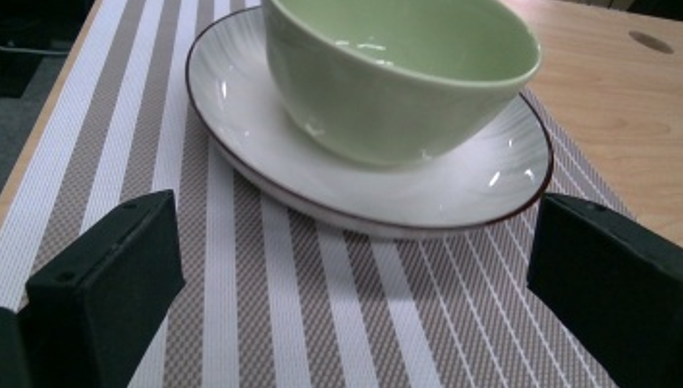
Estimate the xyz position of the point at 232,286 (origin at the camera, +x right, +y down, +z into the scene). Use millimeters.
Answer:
(-39, 33, 148)

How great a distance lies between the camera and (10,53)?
113.4 cm

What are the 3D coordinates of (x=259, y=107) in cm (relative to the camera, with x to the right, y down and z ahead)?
(-4.2, -4.5, 21.2)

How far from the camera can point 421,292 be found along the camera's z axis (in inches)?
6.63

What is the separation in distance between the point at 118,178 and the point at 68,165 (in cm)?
2.1

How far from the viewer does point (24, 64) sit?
44.14 inches

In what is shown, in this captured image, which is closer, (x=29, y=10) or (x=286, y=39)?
(x=286, y=39)

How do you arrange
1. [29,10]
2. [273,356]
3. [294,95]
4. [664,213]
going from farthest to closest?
[29,10] → [664,213] → [294,95] → [273,356]

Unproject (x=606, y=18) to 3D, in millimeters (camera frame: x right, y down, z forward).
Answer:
(312, -207, 506)

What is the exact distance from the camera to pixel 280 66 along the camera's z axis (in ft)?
0.534

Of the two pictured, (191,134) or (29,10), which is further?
(29,10)

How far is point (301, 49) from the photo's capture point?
5.70 inches

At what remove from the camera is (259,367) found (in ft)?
0.433

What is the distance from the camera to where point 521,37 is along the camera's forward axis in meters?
0.191

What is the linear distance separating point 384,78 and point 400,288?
0.081m

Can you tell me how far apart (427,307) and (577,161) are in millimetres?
166

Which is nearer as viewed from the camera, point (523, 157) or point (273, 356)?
point (273, 356)

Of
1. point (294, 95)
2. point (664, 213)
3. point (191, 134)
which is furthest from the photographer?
point (664, 213)

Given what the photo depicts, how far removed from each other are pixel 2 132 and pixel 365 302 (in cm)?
117.9

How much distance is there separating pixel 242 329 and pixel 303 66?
9.4 centimetres

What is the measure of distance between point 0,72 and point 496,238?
138.0cm

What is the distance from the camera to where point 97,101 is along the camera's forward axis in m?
0.195

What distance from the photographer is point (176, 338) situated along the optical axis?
131 millimetres
